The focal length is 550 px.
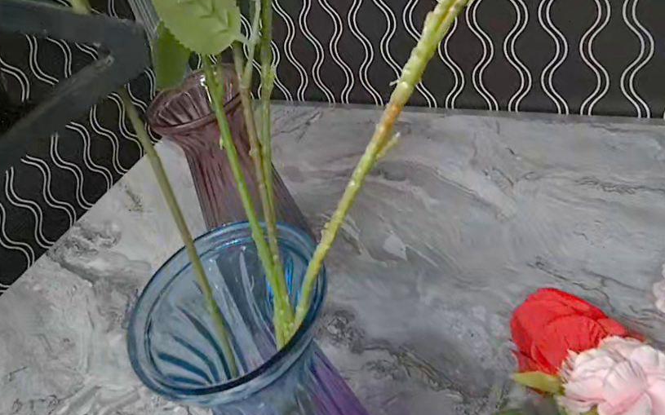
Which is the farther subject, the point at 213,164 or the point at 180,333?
the point at 213,164

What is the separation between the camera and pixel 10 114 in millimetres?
182

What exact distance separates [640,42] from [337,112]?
38.6 cm

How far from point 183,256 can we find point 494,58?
1.708ft

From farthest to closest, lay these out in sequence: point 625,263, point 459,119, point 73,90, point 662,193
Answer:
1. point 459,119
2. point 662,193
3. point 625,263
4. point 73,90

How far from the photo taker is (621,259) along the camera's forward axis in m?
0.508

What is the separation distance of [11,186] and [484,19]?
0.677 metres

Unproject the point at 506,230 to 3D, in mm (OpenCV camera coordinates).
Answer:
(170, 17, 565)

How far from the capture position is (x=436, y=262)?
557 millimetres

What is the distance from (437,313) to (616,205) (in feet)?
0.675

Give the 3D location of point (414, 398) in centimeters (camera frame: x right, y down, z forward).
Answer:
(6.2, 13.8, 46.1)

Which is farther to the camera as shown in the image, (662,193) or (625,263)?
(662,193)

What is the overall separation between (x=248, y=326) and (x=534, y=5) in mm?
501

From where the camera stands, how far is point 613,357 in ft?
1.203

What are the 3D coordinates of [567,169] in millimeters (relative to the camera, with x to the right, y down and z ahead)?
(248, -43, 604)

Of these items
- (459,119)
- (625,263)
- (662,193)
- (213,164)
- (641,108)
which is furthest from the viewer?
(459,119)

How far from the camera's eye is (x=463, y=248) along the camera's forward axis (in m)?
0.562

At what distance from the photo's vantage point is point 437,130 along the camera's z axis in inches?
28.25

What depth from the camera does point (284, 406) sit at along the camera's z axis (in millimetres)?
274

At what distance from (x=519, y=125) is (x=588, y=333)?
325 millimetres

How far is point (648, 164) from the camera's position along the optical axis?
583 mm

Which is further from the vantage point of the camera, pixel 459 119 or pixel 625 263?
pixel 459 119

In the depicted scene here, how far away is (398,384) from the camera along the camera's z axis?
473mm
